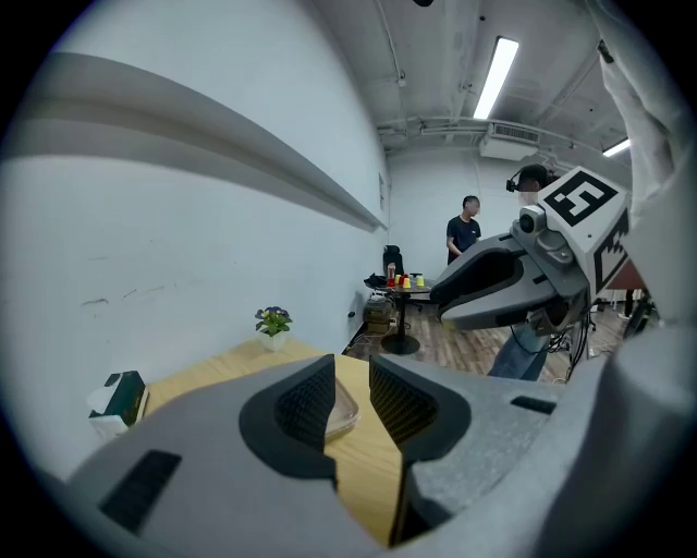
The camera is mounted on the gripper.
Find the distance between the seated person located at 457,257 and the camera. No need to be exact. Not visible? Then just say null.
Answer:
null
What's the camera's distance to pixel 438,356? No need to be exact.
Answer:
1.4 m
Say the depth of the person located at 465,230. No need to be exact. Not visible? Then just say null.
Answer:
1.7 m
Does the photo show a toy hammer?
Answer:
No
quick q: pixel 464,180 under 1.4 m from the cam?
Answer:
No
